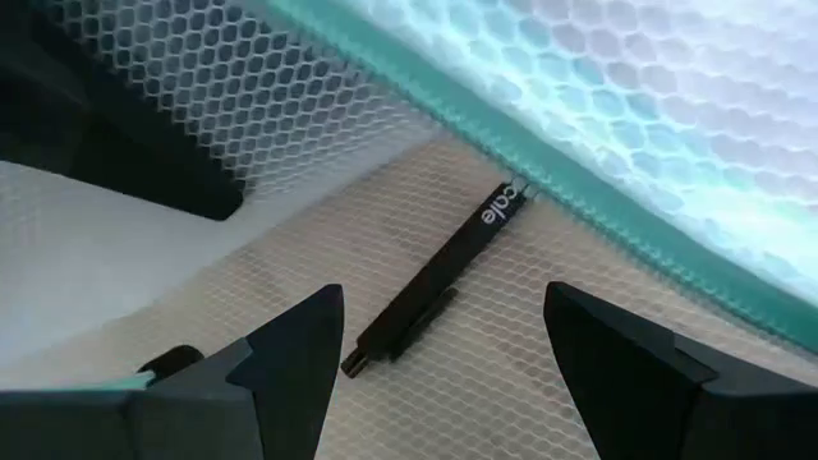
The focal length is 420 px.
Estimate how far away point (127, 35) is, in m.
0.09
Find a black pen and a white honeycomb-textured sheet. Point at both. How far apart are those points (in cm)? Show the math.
Black pen: at (427, 294), depth ≈ 13.7 cm
White honeycomb-textured sheet: at (469, 401), depth ≈ 12.0 cm
Offset across the image ≈ 3.1 cm
Depth offset = 13.7 - 12.0 = 1.7 cm
Straight-line distance = √(offset across the image² + depth offset²) = √(3.1² + 1.7²) = 3.5 cm
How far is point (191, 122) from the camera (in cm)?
10.0
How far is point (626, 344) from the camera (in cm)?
7.3
